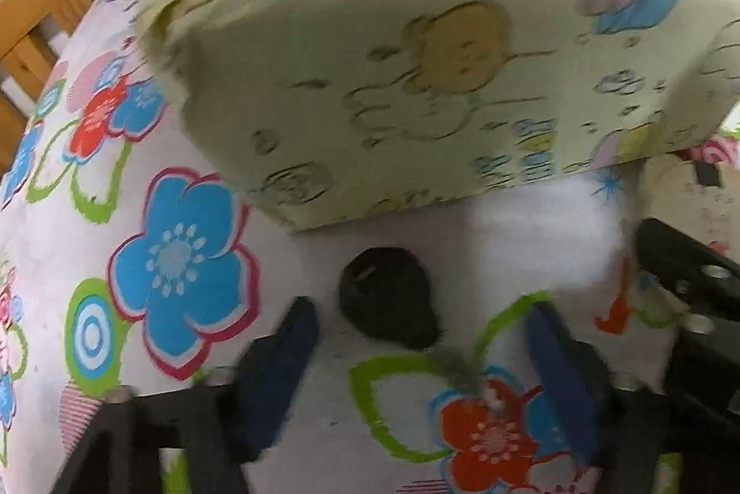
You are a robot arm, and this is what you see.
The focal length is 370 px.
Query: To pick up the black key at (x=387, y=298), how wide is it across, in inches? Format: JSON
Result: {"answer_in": 1.3}
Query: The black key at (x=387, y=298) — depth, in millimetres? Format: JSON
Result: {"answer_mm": 124}
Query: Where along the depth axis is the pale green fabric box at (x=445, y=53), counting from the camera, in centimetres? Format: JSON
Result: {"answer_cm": 6.7}
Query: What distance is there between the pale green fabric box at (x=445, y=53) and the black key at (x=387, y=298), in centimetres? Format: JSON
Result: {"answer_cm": 8.4}
